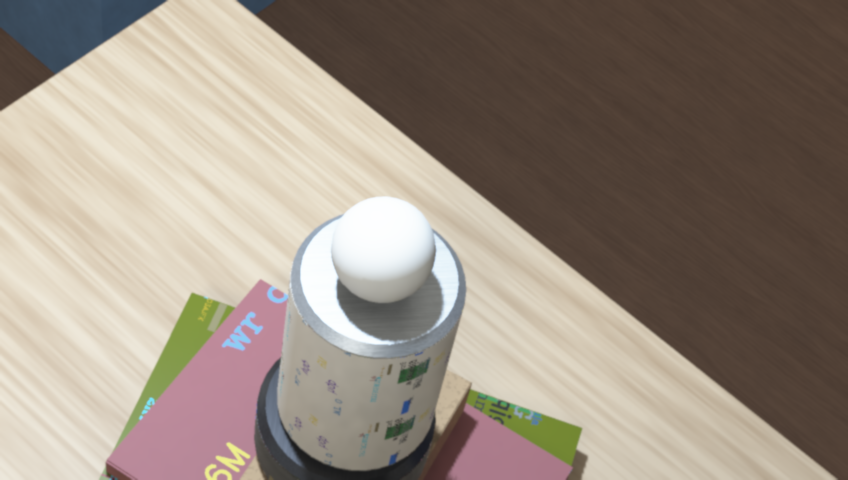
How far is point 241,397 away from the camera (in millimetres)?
841

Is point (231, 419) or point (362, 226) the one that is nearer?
point (362, 226)

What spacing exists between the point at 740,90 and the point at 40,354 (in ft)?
5.270

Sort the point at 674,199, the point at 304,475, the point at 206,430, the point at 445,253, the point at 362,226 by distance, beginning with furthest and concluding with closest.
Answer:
1. the point at 674,199
2. the point at 206,430
3. the point at 304,475
4. the point at 445,253
5. the point at 362,226

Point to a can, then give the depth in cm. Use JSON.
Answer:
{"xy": [364, 359], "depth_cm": 66.7}

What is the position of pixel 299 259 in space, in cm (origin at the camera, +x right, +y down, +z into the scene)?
(-5.2, 0.8, 68.4)

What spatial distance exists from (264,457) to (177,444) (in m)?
0.071

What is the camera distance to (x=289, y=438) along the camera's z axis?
29.84 inches

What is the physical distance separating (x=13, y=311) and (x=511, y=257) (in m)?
0.283

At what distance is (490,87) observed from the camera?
2.265 metres

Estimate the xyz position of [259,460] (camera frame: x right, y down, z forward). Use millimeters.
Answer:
(-78, 105, 781)

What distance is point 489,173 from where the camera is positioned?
85.82 inches

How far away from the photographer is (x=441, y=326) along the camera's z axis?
0.674 m

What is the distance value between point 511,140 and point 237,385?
140.4 cm

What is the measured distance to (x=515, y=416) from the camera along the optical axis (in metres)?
0.869

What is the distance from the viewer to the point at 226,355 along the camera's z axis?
33.61 inches

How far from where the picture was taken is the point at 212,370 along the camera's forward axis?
848mm

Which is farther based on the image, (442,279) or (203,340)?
(203,340)
